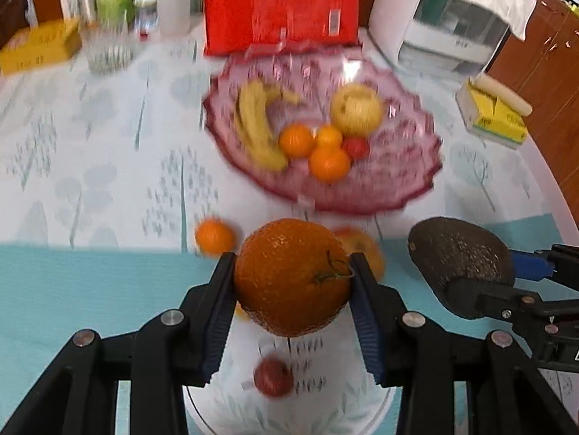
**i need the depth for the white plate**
In camera coordinates, the white plate has a depth of 7.8 in.

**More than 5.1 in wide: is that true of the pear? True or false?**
false

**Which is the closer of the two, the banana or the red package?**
Weighing the banana against the red package for camera distance, the nearer is the banana.

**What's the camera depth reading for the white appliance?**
The z-distance from the camera to the white appliance is 16.9 in.

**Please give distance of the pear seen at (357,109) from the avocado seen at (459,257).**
The estimated distance from the avocado to the pear is 8.9 in.

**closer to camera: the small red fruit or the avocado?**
In the comparison between the small red fruit and the avocado, the closer to the camera is the avocado.

